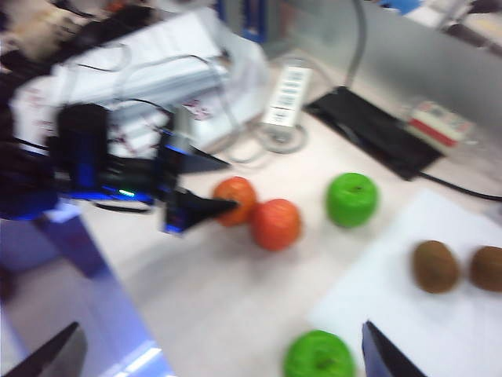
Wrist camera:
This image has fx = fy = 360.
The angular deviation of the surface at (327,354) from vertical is 87°.
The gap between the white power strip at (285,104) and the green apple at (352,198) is 6 inches.
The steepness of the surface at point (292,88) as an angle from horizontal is 3°.
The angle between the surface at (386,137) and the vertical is 89°.
